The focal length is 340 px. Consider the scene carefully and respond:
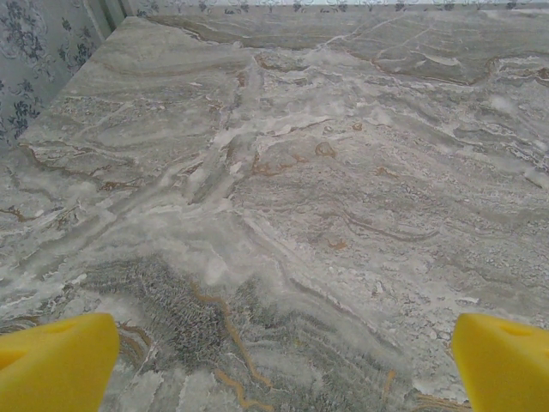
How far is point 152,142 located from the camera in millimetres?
244

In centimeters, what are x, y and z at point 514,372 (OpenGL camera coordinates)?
(4.9, -3.5, -7.0)

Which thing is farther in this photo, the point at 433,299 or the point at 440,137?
the point at 440,137

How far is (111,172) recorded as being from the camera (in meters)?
0.228

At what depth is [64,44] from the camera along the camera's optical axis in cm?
36.0

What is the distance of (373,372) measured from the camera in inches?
5.57

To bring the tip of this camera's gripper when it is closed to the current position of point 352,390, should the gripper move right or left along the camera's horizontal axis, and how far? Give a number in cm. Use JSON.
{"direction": "right", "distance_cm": 2.9}

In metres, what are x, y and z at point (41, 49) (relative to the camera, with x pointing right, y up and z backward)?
(-0.237, 0.157, -0.333)

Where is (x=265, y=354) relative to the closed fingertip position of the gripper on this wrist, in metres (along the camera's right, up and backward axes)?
(-0.007, -0.030, -0.056)

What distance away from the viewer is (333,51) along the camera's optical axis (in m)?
0.311

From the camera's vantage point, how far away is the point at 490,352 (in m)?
0.077

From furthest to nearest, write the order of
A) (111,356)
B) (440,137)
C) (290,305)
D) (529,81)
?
1. (529,81)
2. (440,137)
3. (290,305)
4. (111,356)

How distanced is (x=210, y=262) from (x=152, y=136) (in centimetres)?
12.2

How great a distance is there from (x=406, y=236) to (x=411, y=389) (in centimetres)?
7.6

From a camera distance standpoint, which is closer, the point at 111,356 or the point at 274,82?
the point at 111,356

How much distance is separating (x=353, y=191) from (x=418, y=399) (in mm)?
112

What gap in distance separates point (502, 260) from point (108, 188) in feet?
0.766

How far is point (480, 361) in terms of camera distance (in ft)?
0.265

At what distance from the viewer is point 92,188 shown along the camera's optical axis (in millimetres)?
220

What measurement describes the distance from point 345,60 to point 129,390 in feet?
0.949

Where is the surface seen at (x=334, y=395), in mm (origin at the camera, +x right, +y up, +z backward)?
(23, -77, -137)

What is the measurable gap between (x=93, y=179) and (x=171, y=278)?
0.101 meters

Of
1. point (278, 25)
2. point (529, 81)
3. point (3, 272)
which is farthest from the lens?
point (278, 25)

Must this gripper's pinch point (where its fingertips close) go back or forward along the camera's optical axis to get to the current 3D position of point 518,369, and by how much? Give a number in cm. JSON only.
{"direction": "back", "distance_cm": 2.5}

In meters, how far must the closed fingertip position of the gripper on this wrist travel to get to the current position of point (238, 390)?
0.066

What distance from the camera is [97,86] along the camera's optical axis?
0.298 m
